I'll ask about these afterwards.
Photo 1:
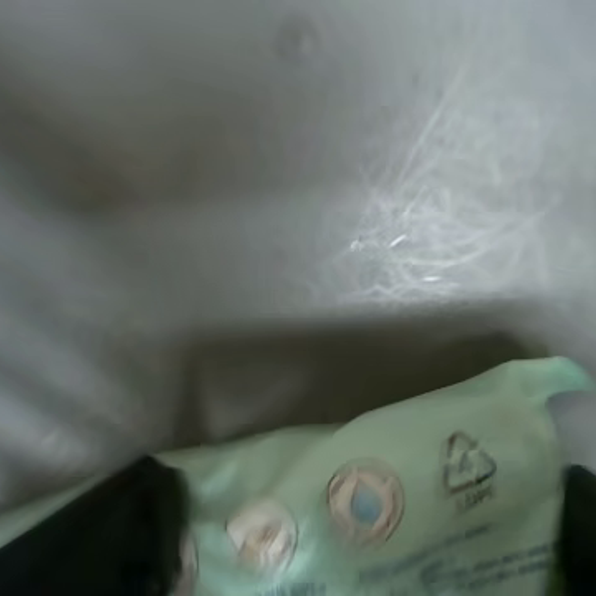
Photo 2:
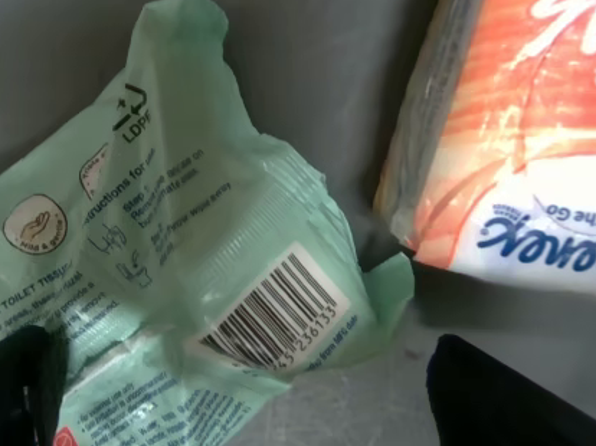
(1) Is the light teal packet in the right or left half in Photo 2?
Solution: Left.
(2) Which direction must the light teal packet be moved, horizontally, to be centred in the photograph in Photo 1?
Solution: Left.
